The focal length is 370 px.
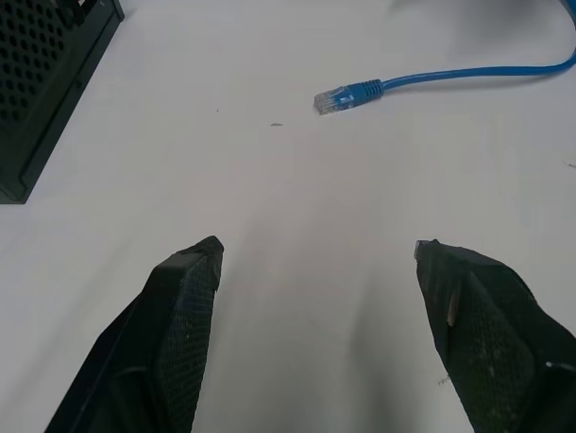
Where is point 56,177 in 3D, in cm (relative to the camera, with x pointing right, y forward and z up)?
(-13.0, 20.9, 2.2)

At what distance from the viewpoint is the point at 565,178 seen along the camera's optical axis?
0.182 metres

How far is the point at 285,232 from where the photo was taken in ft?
0.569

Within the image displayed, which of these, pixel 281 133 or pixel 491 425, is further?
pixel 281 133

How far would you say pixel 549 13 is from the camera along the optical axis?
25.3 cm

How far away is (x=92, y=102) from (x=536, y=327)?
0.267 m

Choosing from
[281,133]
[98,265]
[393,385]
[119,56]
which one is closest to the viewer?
[393,385]

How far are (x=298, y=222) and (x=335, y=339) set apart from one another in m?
0.057

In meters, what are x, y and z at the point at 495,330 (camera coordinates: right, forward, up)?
(0.037, 0.066, -0.020)

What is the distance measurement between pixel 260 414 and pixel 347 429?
0.101ft

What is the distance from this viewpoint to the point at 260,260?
0.545 ft

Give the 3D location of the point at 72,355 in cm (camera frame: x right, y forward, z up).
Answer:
(-8.7, 14.8, -5.6)

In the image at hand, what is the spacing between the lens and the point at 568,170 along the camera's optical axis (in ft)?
0.606

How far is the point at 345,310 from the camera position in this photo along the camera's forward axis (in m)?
0.150

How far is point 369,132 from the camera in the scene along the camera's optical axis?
0.670 ft

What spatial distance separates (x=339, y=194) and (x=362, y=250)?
3.2 cm

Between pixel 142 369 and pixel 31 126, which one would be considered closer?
pixel 142 369

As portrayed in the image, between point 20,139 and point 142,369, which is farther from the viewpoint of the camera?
point 20,139

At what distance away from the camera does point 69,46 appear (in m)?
0.237

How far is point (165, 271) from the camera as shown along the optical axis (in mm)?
77

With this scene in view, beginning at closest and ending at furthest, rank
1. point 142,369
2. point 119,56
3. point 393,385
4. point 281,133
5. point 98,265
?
point 142,369 → point 393,385 → point 98,265 → point 281,133 → point 119,56

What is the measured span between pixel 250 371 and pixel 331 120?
139 mm

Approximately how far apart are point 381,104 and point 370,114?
11 mm
